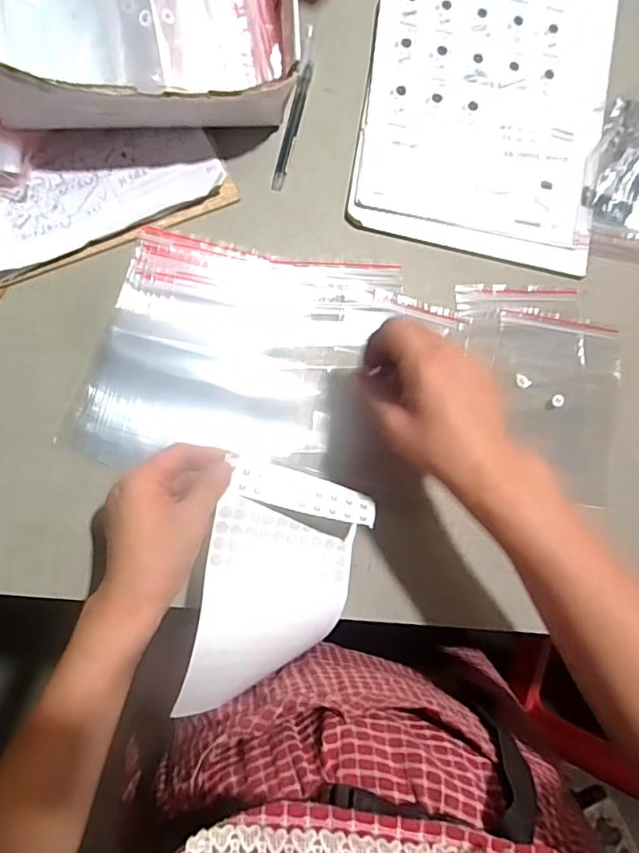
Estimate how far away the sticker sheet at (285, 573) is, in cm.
41.4
